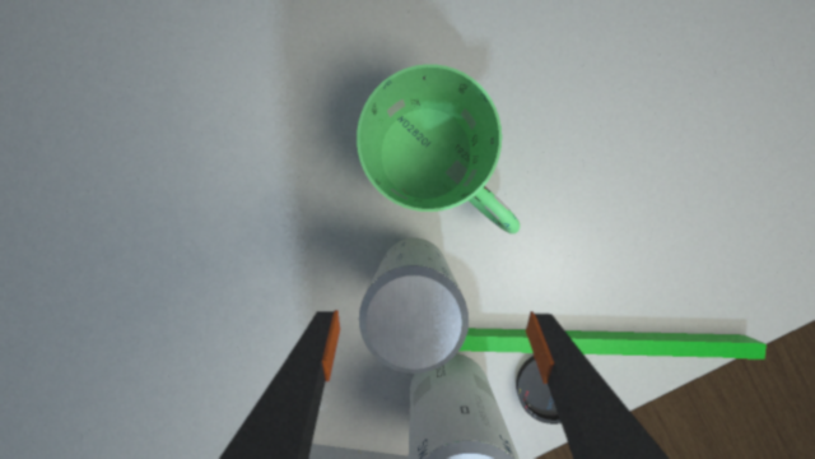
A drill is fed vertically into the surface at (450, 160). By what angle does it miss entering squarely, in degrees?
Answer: 0
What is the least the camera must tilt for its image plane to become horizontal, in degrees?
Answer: 5
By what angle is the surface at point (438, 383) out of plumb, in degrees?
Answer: 0
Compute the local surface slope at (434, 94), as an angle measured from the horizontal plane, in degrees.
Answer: 85
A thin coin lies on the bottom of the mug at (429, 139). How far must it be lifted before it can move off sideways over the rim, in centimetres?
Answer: 8
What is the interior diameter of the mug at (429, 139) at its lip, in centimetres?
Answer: 8
